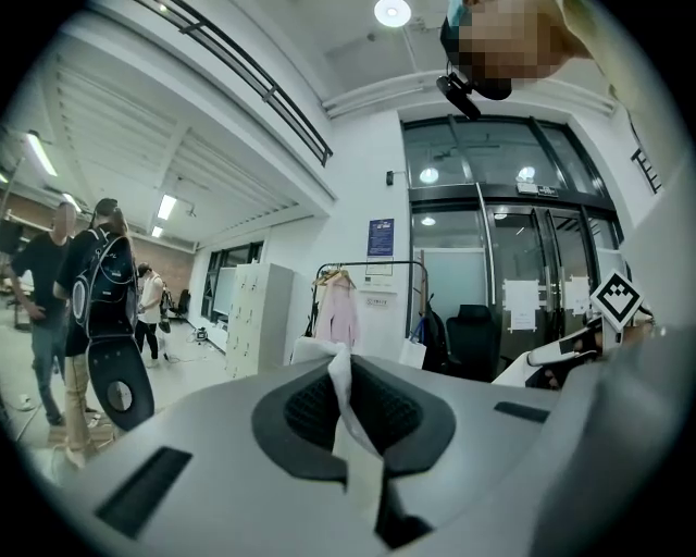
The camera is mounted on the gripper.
Distance from the pink garment at (337, 311) to the clothes rack at (367, 263)?
=> Roughly 0.69 m in a straight line.
Along the viewing direction, how far away is the pink garment at (337, 311)?
=> About 1.35 m.
Give the depth of the clothes rack at (367, 263) relative to the camera.
=> It's about 1.79 m away.
What's the depth to the spot at (228, 370)?
=> 2.00 m.
